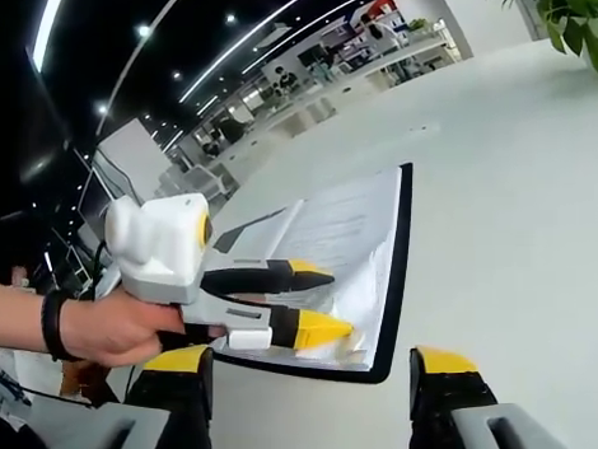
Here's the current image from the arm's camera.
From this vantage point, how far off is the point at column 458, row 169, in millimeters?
296 millimeters
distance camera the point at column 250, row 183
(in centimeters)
97.2 centimeters
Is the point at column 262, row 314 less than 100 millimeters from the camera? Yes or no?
no
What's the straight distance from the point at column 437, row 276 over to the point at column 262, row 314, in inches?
5.8 inches
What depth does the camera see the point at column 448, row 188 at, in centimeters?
28.2 centimeters
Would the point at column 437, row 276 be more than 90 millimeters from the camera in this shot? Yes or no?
yes
